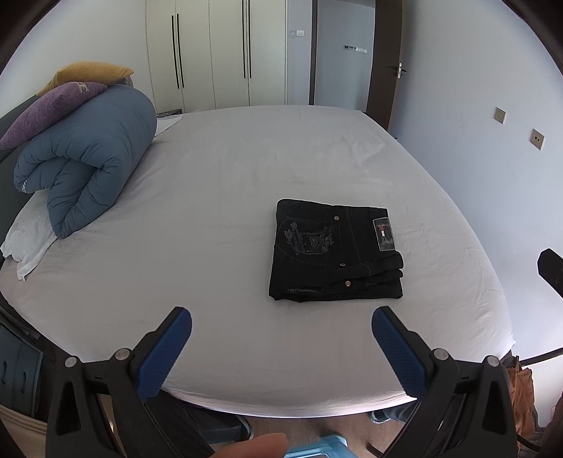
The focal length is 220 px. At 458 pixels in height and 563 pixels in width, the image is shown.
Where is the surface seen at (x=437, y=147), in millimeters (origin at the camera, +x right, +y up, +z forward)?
(1443, 787, 1580)

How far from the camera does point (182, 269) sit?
41.7 cm

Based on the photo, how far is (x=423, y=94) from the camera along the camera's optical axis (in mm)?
1589

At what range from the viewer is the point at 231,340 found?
12.20 inches

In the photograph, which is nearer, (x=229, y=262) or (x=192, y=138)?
(x=229, y=262)

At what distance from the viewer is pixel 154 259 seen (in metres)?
0.439

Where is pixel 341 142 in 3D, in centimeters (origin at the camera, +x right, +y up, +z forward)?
(26.5, 38.5, 90.5)

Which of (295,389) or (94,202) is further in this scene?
(94,202)

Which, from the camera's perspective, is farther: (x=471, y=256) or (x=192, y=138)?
(x=192, y=138)

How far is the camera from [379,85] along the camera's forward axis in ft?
7.455

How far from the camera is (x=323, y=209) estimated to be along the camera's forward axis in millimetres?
489

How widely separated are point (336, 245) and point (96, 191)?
0.762 m

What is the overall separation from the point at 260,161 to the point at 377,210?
0.461 metres

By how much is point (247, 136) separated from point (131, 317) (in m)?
0.904

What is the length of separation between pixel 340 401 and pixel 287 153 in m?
0.780

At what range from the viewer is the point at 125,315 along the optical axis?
33.3 cm

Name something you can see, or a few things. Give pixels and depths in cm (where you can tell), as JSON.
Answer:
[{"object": "wall", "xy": [477, 103]}, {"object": "purple pillow", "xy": [49, 110]}, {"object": "rolled blue duvet", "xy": [88, 160]}, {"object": "yellow pillow", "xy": [91, 73]}, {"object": "white bed sheet", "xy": [216, 196], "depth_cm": 60.9}]

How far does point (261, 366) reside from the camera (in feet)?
0.914
